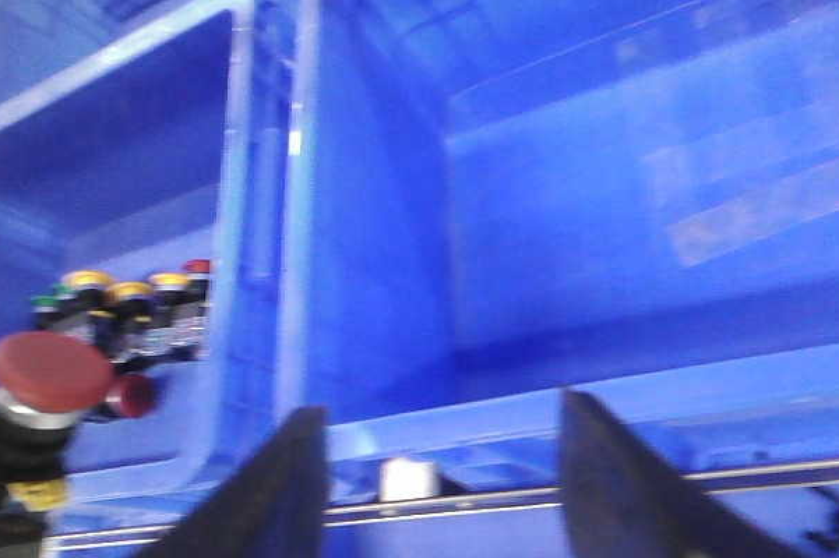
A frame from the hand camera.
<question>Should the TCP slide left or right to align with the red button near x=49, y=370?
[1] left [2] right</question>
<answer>[1]</answer>
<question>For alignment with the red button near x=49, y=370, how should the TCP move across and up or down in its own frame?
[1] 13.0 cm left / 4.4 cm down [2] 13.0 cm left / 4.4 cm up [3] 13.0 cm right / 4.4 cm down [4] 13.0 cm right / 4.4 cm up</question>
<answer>[1]</answer>
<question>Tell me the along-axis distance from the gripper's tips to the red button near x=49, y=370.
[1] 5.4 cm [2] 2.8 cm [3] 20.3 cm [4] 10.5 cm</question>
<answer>[4]</answer>
